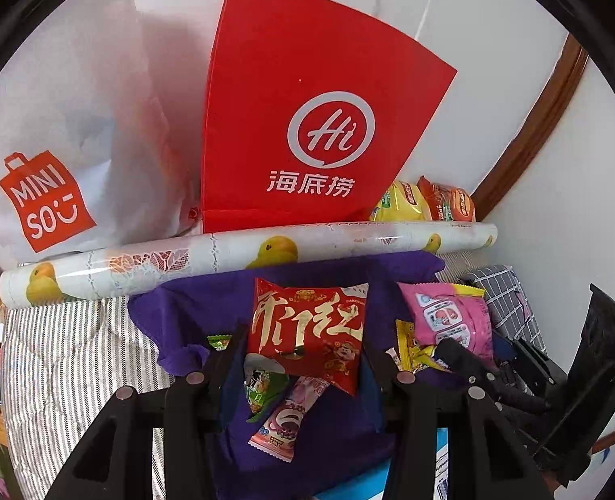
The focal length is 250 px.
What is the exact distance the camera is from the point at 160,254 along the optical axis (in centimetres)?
18.7

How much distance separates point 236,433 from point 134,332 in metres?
0.134

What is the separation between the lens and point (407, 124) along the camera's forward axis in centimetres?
21.8

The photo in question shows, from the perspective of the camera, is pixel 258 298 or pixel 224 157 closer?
pixel 258 298

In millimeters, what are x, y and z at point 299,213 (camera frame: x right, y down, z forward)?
(-9, -42, 285)

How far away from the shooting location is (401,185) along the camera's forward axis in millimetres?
398

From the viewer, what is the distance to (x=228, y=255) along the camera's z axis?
0.214 metres

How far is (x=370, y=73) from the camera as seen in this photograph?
164 millimetres

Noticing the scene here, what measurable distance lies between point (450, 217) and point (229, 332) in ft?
1.543

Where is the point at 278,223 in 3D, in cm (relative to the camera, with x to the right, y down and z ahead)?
(-3.3, -3.0, 28.5)

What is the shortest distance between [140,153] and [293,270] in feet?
0.596

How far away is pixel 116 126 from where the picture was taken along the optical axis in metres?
0.115

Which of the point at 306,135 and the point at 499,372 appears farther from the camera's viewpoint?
the point at 306,135

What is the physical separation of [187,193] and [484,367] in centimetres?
32.1

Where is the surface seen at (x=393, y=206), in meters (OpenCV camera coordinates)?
(0.136, -0.070, 0.373)

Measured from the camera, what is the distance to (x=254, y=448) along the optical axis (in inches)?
6.01

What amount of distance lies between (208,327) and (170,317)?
41 mm

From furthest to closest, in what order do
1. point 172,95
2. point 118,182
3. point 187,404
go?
point 172,95 > point 118,182 > point 187,404

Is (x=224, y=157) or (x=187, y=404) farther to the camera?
(x=224, y=157)

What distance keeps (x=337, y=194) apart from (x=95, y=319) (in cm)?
29.9

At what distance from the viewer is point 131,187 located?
16.3cm

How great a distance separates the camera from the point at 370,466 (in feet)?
0.443

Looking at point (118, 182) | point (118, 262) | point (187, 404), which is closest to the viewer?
point (187, 404)
